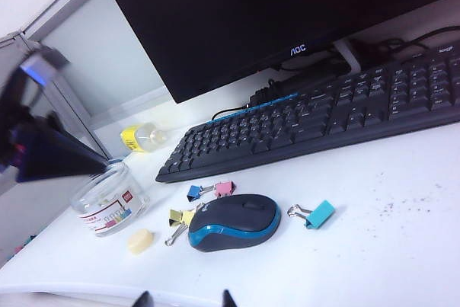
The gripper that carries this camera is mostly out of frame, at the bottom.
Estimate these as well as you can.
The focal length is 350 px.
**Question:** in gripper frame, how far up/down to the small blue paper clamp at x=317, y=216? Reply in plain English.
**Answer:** Move the gripper 113 mm down.

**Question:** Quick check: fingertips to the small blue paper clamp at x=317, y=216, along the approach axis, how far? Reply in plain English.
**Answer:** About 166 mm along the axis.

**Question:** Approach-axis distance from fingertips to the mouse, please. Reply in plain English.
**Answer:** 181 mm.

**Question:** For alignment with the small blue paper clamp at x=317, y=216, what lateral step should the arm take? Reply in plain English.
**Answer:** About 87 mm to the right.

